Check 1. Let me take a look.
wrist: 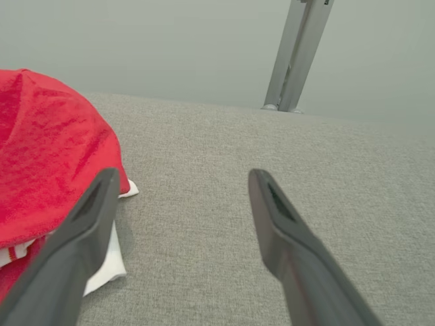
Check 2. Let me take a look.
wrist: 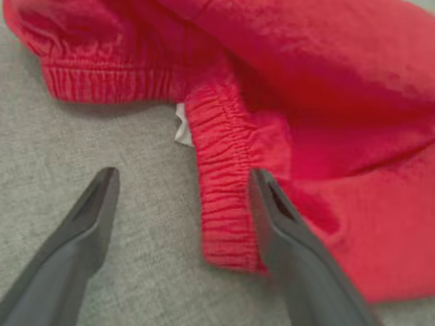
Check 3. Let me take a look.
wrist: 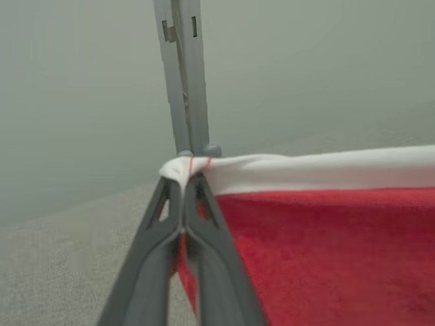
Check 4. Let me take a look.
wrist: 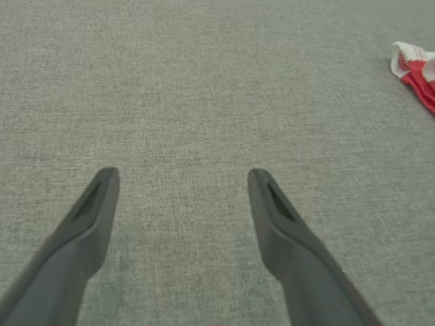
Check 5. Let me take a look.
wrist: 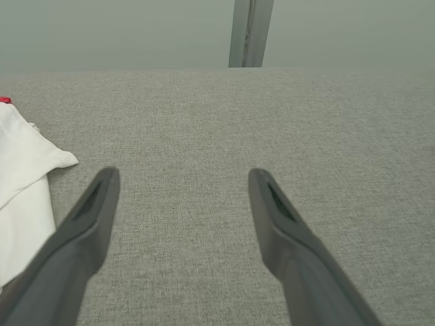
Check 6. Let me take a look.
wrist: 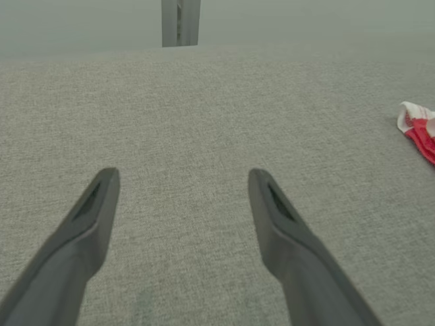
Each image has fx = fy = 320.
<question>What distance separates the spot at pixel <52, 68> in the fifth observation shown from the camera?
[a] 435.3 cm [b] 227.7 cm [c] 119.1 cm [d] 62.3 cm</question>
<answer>[d]</answer>
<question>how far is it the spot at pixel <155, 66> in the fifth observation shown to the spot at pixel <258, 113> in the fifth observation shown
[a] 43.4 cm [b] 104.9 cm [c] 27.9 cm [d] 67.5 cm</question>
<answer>[a]</answer>
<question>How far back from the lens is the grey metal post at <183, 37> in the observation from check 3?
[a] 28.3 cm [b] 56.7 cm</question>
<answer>[b]</answer>
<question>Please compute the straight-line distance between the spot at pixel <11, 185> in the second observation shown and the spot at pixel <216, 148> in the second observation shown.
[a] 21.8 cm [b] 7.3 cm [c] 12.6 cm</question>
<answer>[b]</answer>
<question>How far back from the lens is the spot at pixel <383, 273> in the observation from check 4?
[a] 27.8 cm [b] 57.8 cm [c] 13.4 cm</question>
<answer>[c]</answer>
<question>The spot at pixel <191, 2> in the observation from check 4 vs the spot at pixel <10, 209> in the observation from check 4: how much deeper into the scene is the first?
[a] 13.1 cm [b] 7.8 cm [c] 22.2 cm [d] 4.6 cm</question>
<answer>[a]</answer>
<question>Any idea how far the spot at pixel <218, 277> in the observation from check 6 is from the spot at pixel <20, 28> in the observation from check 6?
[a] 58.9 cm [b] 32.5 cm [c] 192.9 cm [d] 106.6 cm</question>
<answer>[a]</answer>
